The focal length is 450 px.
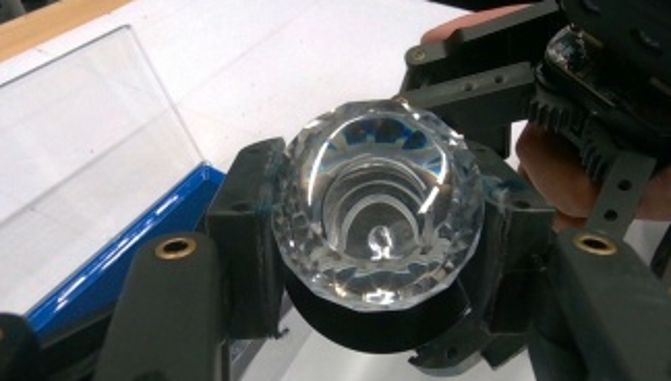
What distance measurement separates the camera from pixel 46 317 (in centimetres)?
19.3

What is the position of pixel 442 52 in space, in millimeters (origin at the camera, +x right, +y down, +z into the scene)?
(39, -50, 165)

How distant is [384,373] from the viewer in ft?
0.65

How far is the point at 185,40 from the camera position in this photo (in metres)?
0.40

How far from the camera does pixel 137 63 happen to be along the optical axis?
9.05 inches

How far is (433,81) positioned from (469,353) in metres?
0.10

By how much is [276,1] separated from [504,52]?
14.01 inches

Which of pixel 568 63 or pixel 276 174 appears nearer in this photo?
pixel 276 174

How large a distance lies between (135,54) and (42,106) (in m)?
0.05

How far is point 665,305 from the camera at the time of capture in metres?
0.06

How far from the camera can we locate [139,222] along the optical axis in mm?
232

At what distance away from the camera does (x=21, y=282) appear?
223 mm

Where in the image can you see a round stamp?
(375, 214)

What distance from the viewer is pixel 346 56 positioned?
39.3 centimetres

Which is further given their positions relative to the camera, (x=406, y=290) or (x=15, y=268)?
(x=15, y=268)

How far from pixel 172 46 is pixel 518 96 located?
1.069 ft

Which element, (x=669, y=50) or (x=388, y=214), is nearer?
(x=388, y=214)

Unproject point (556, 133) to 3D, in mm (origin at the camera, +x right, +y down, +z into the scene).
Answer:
(81, -21, 164)
